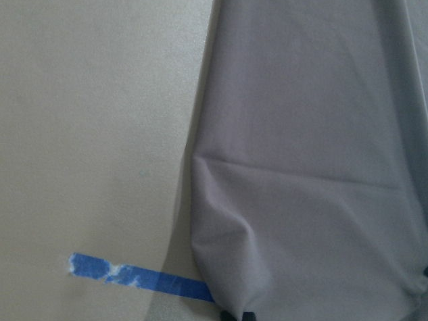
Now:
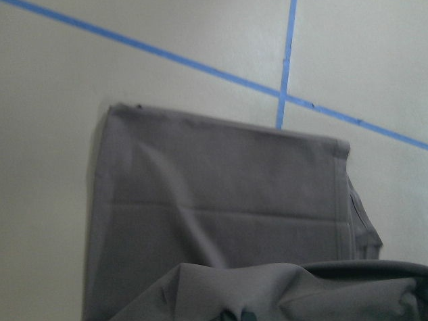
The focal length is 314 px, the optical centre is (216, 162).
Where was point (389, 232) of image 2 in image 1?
out of view
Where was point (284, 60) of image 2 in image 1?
out of view
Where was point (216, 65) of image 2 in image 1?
out of view
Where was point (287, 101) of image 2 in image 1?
out of view
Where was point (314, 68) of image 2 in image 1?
out of view
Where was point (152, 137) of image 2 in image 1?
out of view
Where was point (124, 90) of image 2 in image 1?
out of view
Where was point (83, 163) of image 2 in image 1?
out of view
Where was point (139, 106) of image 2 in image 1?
out of view
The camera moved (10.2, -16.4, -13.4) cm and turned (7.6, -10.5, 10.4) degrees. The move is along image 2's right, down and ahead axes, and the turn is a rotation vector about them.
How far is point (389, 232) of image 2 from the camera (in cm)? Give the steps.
Same point in image 1: out of view, so can't triangulate
Depth by eye ≈ 44.4 cm
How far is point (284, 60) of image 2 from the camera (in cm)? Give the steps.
Same point in image 1: out of view, so can't triangulate
Depth by eye ≈ 44.9 cm
